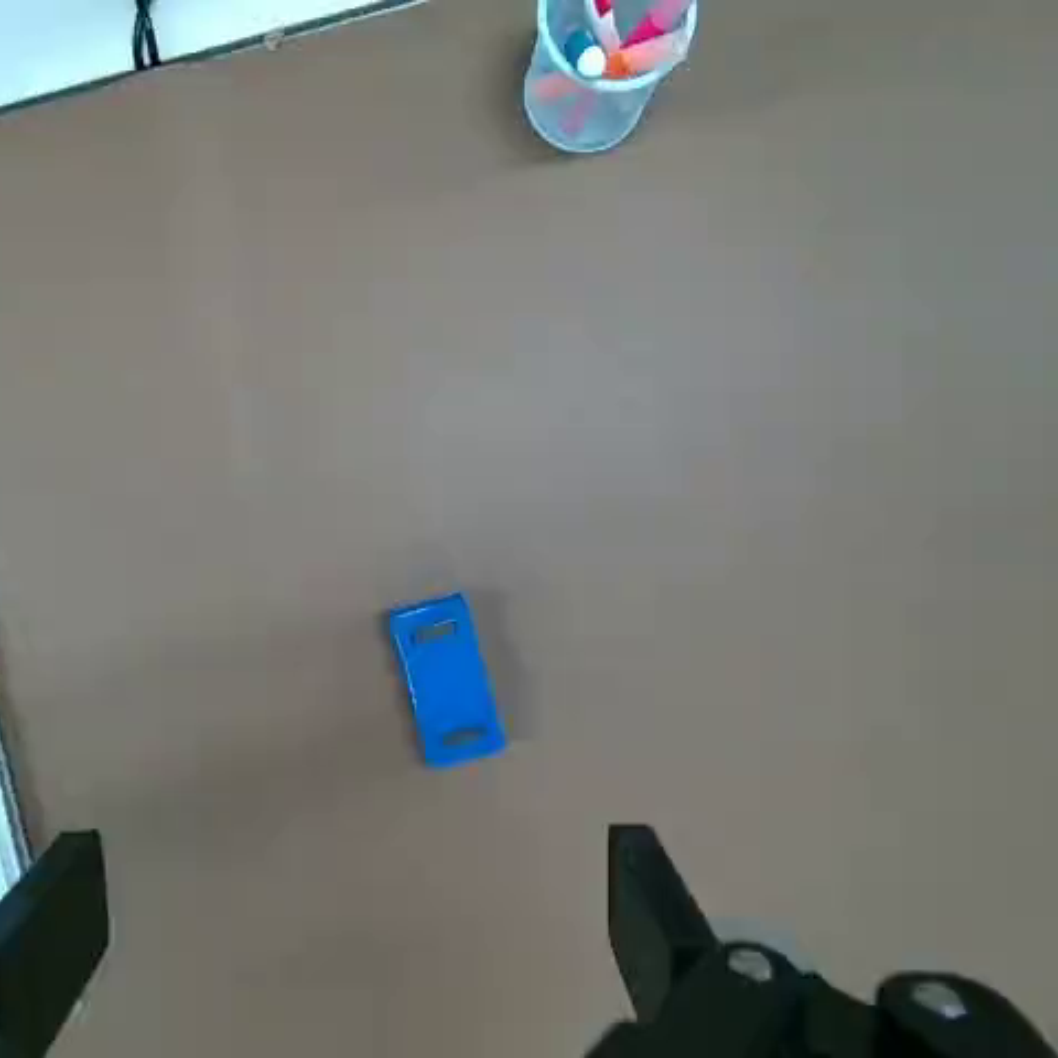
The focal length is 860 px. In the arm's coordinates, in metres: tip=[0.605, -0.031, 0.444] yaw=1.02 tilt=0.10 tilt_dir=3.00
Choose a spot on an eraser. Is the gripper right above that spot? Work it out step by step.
Eraser: at (446, 682)
Going straight down, the gripper lands at: (425, 602)
Offset right in the picture ≈ 0.013 m
Offset up in the picture ≈ -0.052 m
Picture right, in the arm's axes = (cos(yaw), sin(yaw)) = (cos(1.02), sin(1.02)) = (0.523, 0.852)
Picture up, in the arm's axes = (-sin(yaw), cos(yaw)) = (-0.852, 0.523)
Move = offset right * picture right + offset up * picture up = 0.013 * (0.523, 0.852) + (-0.052) * (-0.852, 0.523) = (0.051, -0.016) m
New position = tip + move = (0.605, -0.031) + (0.051, -0.016) = (0.656, -0.047) m
Length of the move = sqrt(0.051^2 + (-0.016)^2) = 0.053 m
Lined up (within 0.02 m)? 0.053 >= 0.02, so no
